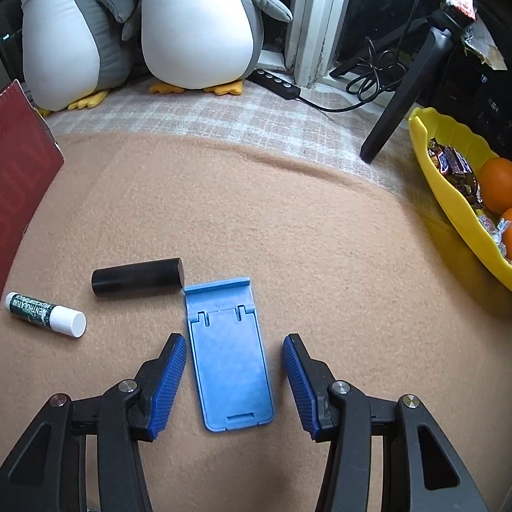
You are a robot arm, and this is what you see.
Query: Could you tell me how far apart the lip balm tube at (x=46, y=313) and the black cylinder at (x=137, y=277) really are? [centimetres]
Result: 6.4 cm.
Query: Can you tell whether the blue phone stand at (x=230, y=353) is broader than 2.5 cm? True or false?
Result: True.
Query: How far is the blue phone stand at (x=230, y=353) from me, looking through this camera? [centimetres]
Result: 12.0 cm.
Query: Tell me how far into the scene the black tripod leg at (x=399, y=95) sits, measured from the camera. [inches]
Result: 4.8 in.
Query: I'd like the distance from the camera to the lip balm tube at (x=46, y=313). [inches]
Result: 4.4 in.
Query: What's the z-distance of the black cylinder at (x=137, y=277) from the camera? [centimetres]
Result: 12.1 cm.
